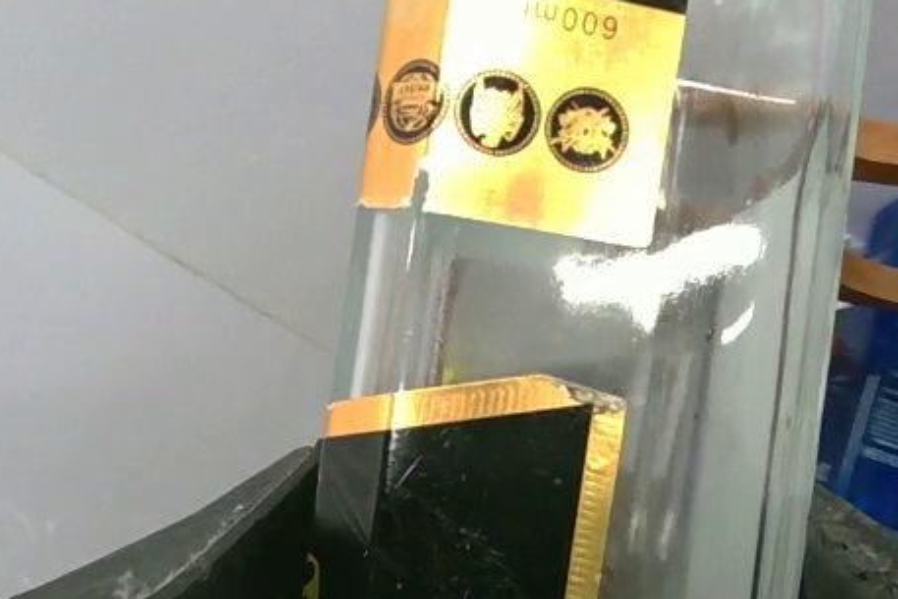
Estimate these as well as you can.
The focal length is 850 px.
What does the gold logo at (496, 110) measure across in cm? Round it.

1

